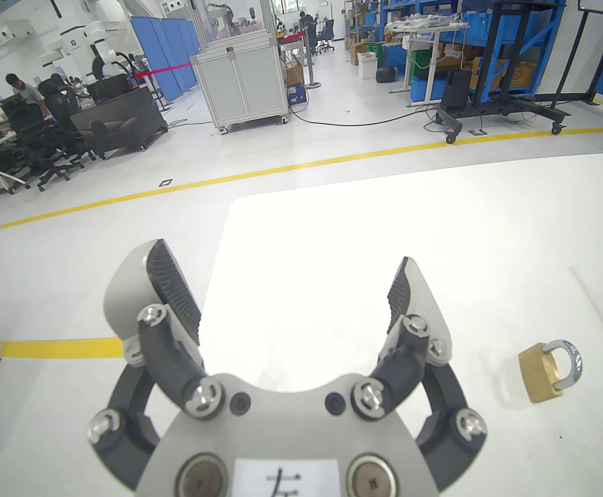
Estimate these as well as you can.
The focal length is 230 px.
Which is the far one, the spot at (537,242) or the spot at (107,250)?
spot at (107,250)
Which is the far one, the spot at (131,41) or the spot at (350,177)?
spot at (131,41)
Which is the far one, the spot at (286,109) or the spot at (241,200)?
spot at (286,109)
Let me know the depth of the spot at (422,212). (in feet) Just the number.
1.2
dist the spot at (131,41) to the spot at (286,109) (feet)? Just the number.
18.4
